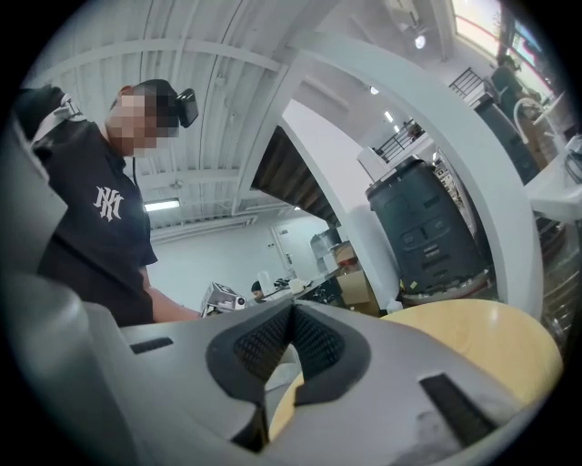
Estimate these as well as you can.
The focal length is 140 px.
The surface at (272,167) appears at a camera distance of 2.15 meters.
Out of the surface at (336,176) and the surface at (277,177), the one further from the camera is the surface at (277,177).
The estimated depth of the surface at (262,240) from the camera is 3.53 meters.
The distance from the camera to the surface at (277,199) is 3.29 meters.
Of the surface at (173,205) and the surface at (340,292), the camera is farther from the surface at (173,205).
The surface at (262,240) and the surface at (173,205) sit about 2.21 meters from each other.
